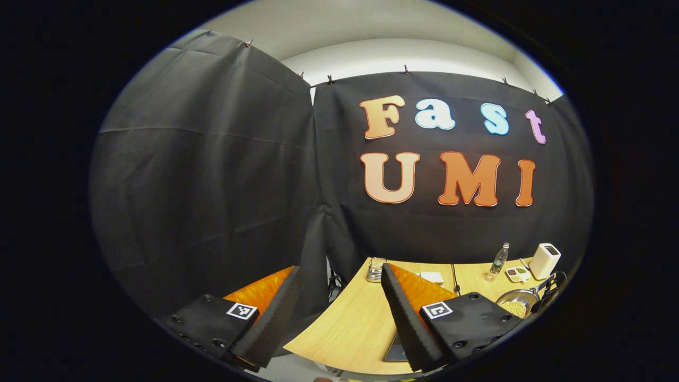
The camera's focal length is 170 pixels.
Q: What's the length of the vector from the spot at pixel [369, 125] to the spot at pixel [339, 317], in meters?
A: 0.995 m
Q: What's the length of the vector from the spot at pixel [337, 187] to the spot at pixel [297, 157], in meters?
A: 0.313 m
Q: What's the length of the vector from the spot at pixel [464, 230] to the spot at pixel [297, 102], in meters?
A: 1.181 m
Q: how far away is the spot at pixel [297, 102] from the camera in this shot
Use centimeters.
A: 79.1 cm
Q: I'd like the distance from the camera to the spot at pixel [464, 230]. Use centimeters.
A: 68.3 cm
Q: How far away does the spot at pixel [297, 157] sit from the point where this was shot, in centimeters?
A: 79.6 cm
